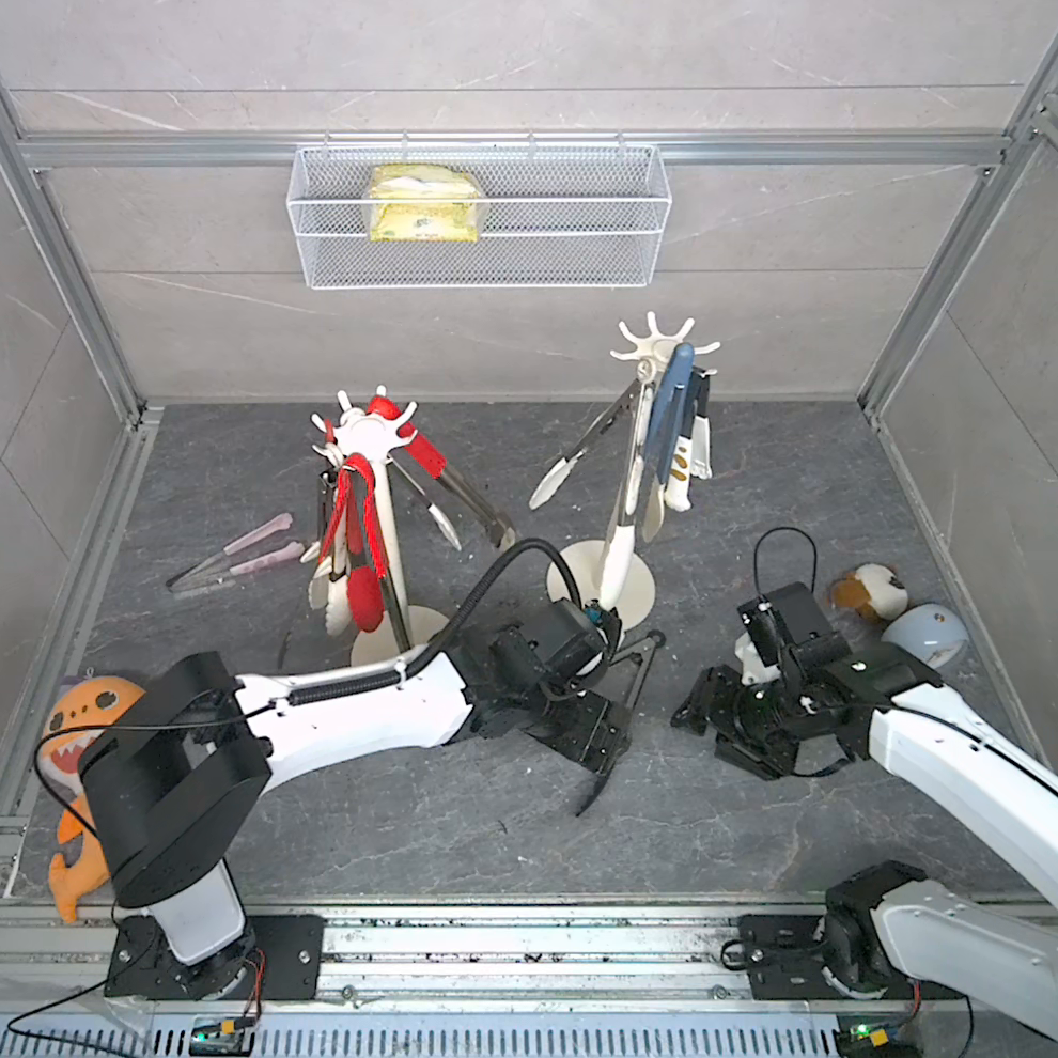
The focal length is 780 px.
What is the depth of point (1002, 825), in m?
0.486
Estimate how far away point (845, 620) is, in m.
0.992
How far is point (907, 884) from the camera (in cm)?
65.4
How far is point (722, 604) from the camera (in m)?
1.008
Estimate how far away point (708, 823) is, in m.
0.835
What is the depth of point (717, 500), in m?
1.115
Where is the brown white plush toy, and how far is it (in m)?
(874, 588), 0.990 m
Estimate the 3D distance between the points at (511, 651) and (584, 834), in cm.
30.3
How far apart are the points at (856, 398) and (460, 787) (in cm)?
89.6
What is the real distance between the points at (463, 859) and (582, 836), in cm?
12.9
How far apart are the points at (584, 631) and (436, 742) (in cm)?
15.0
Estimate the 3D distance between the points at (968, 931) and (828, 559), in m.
0.550
